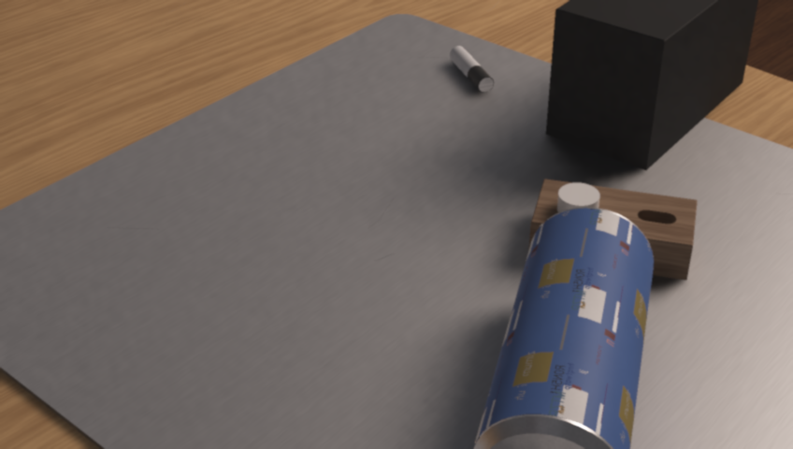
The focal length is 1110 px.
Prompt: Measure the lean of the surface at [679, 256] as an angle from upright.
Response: 0°.

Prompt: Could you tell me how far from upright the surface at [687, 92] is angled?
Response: 0°.

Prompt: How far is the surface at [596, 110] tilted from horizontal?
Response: 90°.

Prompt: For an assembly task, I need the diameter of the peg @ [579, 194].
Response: 19 millimeters.

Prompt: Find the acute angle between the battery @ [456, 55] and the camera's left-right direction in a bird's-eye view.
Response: 70°.

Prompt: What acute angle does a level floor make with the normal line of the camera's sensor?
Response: 35°.

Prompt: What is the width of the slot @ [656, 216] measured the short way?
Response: 9 millimeters.

